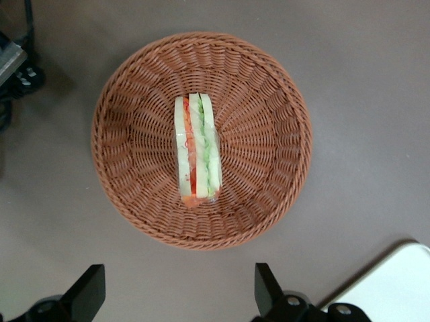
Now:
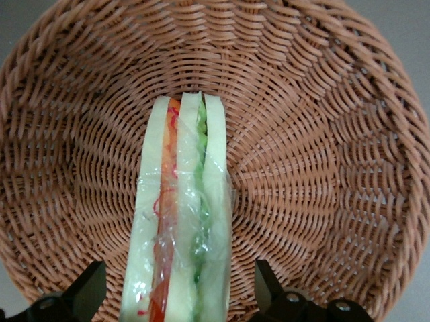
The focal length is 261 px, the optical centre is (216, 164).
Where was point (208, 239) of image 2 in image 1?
[209, 153]
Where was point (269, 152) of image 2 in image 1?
[236, 119]
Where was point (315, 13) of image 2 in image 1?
[245, 53]
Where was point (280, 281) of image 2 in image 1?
[251, 191]
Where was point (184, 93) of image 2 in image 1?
[189, 94]
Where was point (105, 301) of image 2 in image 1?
[157, 212]
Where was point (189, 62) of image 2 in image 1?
[189, 78]
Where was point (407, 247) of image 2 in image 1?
[302, 155]
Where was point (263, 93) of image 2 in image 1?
[229, 89]
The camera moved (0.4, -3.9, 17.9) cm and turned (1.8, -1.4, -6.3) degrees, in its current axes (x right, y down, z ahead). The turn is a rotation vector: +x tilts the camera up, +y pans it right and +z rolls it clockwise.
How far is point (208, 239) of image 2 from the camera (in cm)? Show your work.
Match in image 1: (209, 153)
Lens distortion: small
Corrected for the turn = (209, 153) rotated by (-1.8, 1.4, 6.3) degrees = (216, 161)
Disparity in y = 161 - 239 = -78 px
Pixels from centre = 161 - 164 = -3 px
Depth = (focal length · move down - pixels from centre · move ahead) / disparity = (261 · (-3.9) - (-3) · 17.9) / (-78) = (-1017.9 - (-53.7)) / (-78) = -964.2 / (-78) = 12.4 cm
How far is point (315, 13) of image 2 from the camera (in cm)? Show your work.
Match in image 1: (245, 53)
Lens distortion: small
Corrected for the turn = (245, 53) rotated by (-1.8, 1.4, 6.3) degrees = (263, 66)
Disparity in y = 66 - 13 = 53 px
Pixels from centre = 66 - 164 = -98 px
Depth = (focal length · move down - pixels from centre · move ahead) / disparity = (261 · (-3.9) - (-98) · 17.9) / 53 = (-1017.9 - (-1754.2)) / 53 = 736.3 / 53 = 13.9 cm
